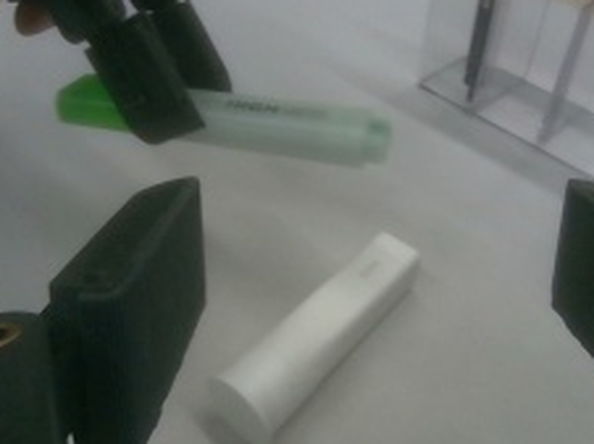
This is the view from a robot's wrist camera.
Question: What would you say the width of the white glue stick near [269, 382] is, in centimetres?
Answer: Approximately 2 centimetres.

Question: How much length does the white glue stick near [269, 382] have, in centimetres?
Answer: Approximately 9 centimetres.

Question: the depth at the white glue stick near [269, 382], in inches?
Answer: Approximately 7 inches.

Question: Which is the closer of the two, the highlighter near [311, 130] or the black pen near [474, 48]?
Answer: The highlighter.

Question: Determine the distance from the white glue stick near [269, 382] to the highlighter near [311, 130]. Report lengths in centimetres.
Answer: Approximately 8 centimetres.

